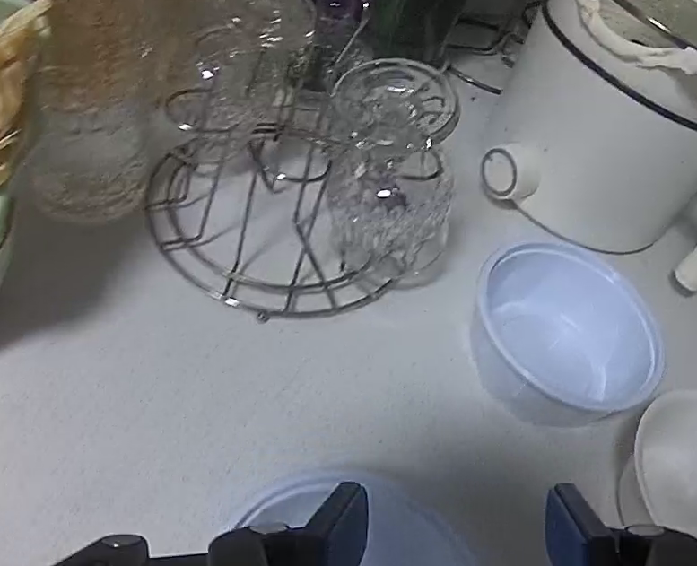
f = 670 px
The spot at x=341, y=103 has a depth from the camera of 30.5 cm.
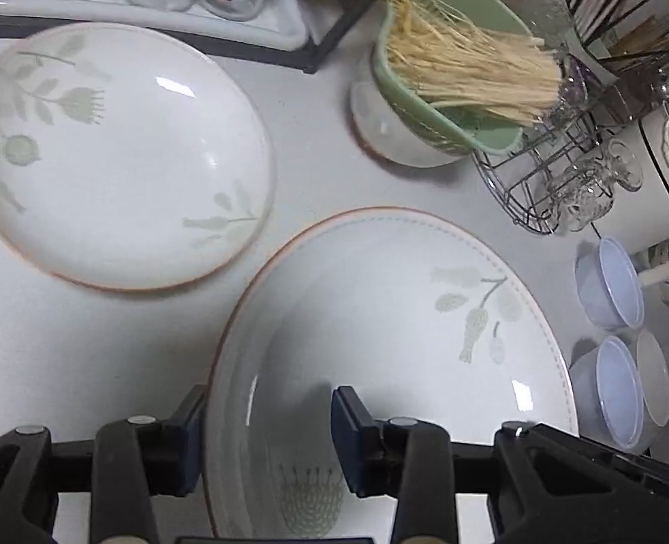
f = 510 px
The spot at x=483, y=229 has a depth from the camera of 48.1 cm.
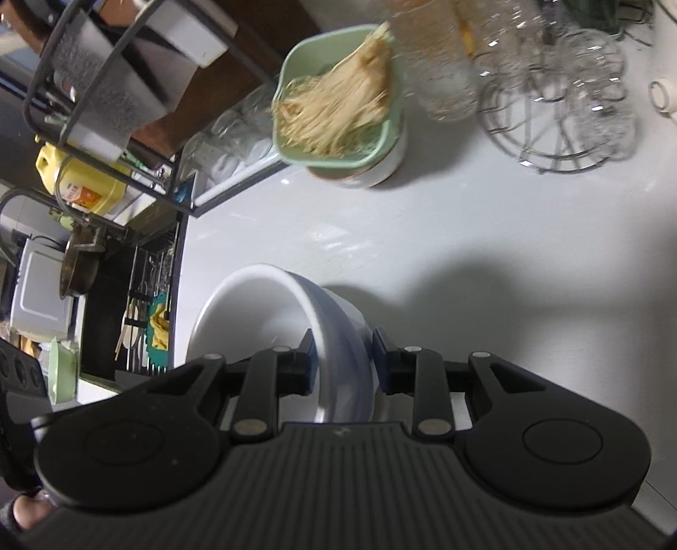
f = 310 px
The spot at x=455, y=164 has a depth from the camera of 30.8 cm.
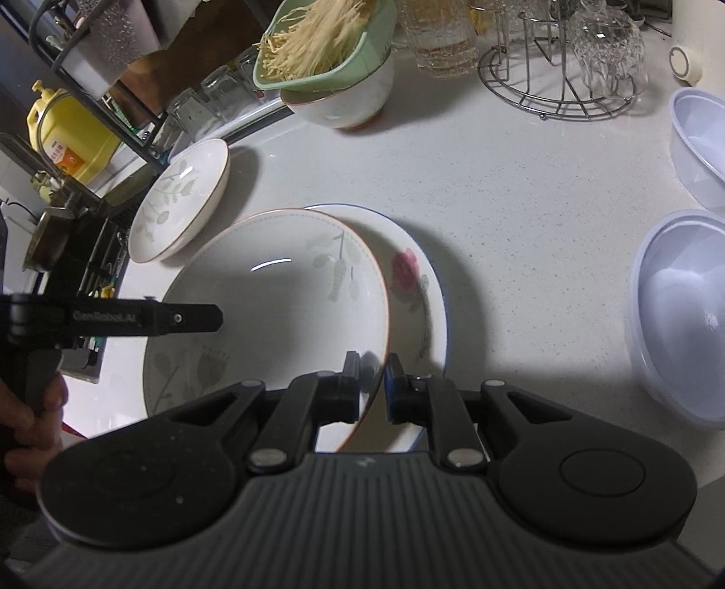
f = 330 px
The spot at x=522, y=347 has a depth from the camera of 17.7 cm.
